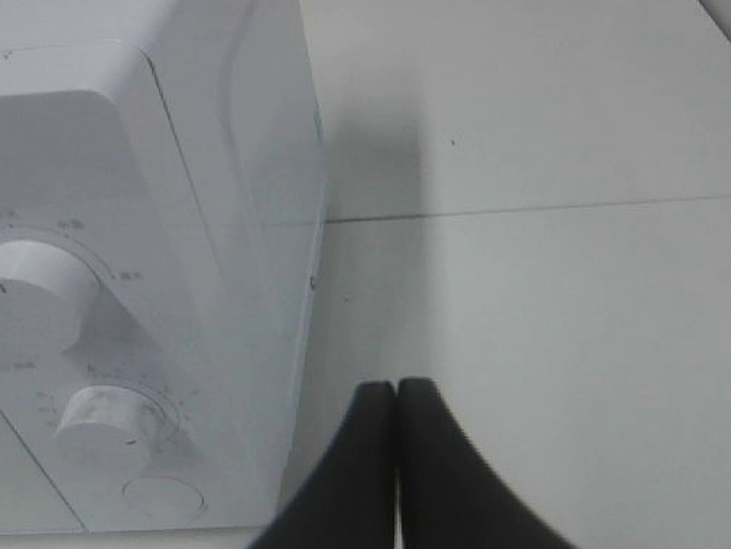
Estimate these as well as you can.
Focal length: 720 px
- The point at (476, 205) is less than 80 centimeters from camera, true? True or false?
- True.
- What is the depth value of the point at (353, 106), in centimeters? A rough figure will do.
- 66 centimeters.
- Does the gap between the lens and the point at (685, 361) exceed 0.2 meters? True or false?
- True.
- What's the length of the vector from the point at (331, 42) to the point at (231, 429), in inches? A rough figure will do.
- 22 inches.
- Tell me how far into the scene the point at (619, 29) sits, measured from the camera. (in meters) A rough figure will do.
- 0.74 meters.
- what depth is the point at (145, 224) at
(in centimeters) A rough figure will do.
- 23 centimeters.
